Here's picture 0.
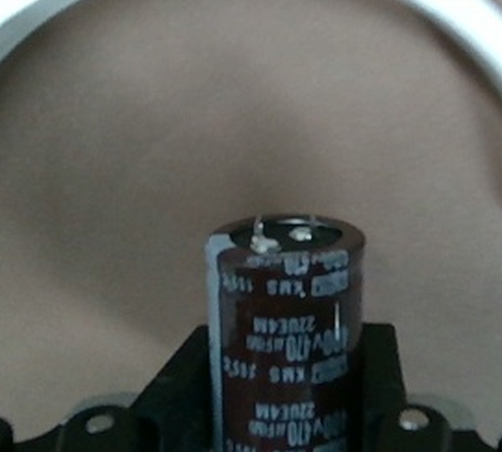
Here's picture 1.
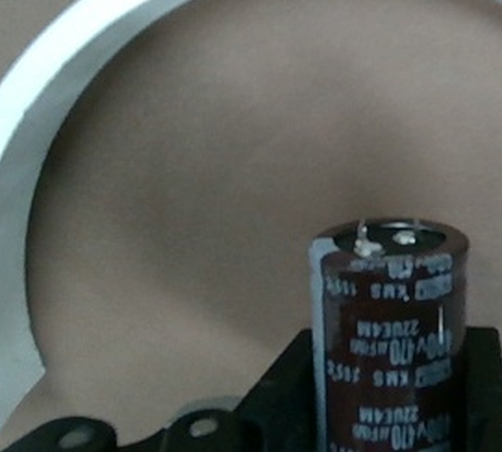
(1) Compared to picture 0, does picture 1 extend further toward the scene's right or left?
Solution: left
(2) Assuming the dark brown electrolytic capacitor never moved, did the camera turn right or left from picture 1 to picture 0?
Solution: right
